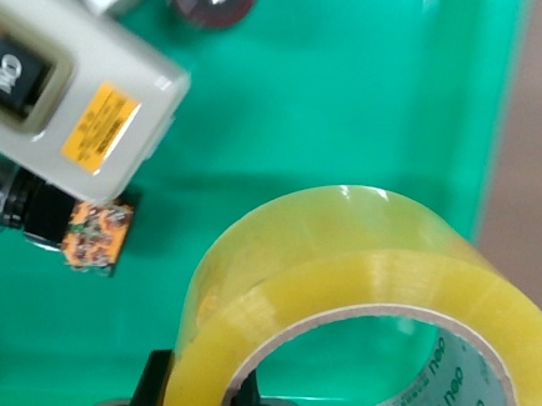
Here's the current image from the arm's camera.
point (65,379) distance to camera: 0.250 m.
depth to point (290,284): 0.116 m.
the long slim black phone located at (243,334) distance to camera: Not found.
d(point (498,351), the tape located at (366,290)): 0.039 m.
green tray position in the image: (354,78)
point (530,144)-the grey switch box located at (16,65) closer to camera: The grey switch box located at (16,65).
